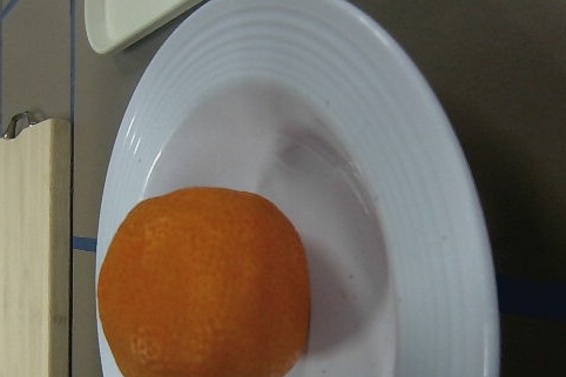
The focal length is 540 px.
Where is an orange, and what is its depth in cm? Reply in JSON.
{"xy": [206, 300], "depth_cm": 15.6}
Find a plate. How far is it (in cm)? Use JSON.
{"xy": [278, 94], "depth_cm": 17.9}
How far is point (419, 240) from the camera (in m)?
0.129
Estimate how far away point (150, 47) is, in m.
0.306
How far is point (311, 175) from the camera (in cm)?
19.0
